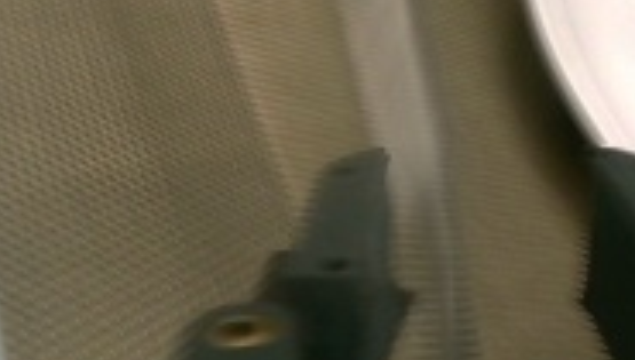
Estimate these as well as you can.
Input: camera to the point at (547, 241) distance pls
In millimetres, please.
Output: 174
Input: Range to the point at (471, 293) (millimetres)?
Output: 157
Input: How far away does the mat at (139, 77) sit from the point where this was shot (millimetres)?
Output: 158
